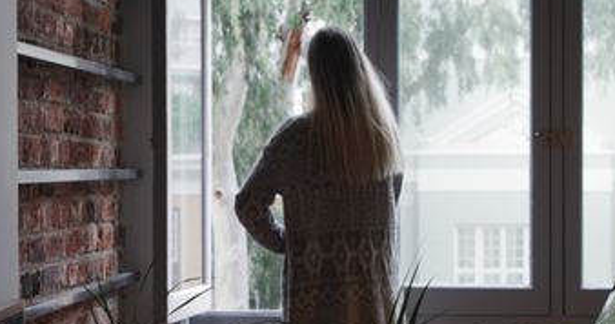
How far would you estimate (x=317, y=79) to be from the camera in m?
4.70

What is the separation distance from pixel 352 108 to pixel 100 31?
47.2 inches

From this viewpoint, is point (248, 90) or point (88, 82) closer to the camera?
point (88, 82)

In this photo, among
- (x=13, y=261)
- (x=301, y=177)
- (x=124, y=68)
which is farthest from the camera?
(x=124, y=68)

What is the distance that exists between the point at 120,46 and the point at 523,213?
1.74 m

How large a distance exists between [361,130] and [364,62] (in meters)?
0.25

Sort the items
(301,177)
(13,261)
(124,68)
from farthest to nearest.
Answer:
(124,68), (301,177), (13,261)

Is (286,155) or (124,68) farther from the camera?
(124,68)

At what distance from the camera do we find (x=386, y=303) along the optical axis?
15.3 feet

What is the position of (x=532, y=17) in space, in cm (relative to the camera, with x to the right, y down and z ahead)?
(89, -57, 602)

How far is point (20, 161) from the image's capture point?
14.1ft

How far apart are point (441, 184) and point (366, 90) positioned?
1485 mm

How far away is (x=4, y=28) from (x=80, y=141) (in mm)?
1440

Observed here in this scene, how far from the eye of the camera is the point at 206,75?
5.82 metres

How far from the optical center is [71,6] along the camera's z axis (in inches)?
194

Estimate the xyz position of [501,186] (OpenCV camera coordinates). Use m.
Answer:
(0.77, 0.10, 6.05)

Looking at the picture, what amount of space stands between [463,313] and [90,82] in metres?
1.85

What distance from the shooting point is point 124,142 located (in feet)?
18.9

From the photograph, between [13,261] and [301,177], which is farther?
[301,177]

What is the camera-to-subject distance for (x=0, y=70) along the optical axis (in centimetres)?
360

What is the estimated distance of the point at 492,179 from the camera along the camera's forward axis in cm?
605

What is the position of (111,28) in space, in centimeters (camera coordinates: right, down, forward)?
(-72, -50, 557)

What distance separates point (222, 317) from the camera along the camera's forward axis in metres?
6.13
